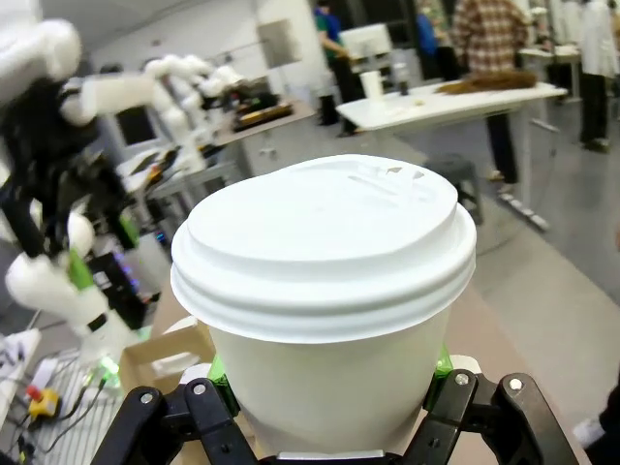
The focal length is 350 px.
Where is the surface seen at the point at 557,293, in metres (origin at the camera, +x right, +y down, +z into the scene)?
(1.234, 0.259, 1.446)

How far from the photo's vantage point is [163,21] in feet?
16.370

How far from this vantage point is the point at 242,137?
190.1 cm

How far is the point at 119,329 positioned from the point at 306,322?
82.8 centimetres

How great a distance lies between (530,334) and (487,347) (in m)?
1.183

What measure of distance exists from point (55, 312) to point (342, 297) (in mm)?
785

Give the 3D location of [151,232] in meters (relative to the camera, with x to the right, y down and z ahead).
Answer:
(-1.091, -0.063, 2.272)

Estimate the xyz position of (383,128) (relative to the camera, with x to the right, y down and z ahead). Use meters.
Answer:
(0.311, -0.479, 1.431)

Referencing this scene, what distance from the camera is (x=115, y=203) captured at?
0.313 metres

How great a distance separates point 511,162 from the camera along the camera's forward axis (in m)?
2.223

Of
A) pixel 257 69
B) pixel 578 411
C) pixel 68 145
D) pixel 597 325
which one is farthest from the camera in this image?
pixel 257 69

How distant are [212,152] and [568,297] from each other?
232.9 centimetres

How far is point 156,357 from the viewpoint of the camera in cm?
30.8

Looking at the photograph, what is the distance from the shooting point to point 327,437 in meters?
0.090

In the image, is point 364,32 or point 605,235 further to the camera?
point 364,32

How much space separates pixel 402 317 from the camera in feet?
0.220

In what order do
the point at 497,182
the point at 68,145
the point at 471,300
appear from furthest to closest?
the point at 497,182 > the point at 471,300 > the point at 68,145

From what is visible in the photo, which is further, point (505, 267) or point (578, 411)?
point (505, 267)

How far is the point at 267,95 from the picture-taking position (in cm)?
222.6

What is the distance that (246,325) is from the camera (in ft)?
0.230

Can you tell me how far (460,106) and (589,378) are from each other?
1.326m

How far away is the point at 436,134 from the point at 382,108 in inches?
89.91

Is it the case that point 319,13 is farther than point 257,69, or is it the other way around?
point 257,69
